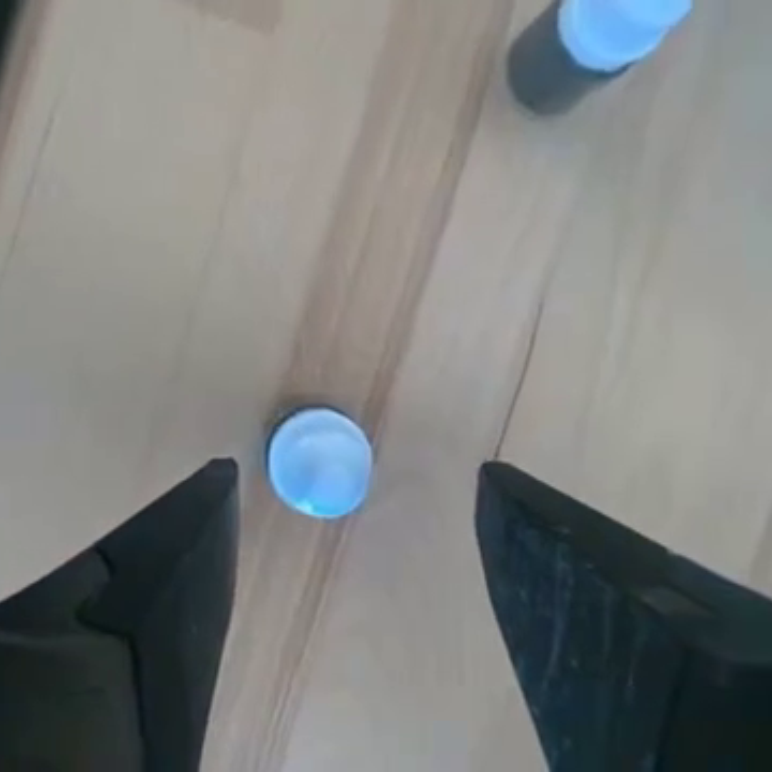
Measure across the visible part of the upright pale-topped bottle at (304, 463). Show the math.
Actual span ~ 1.6 cm
Endpoints: (266, 463), (372, 463)
Apparent span = 372 - 266 = 106 px
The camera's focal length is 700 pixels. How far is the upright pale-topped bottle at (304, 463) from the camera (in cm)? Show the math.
Distance = focal length * actual span / apparent span = 700 * 1.6 / 106 = 10.6 cm
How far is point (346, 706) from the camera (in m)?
0.149
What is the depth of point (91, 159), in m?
0.137
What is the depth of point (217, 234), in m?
0.140
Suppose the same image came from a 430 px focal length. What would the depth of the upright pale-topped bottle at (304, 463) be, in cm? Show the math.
Distance = focal length * actual span / apparent span = 430 * 1.6 / 106 = 6.5 cm
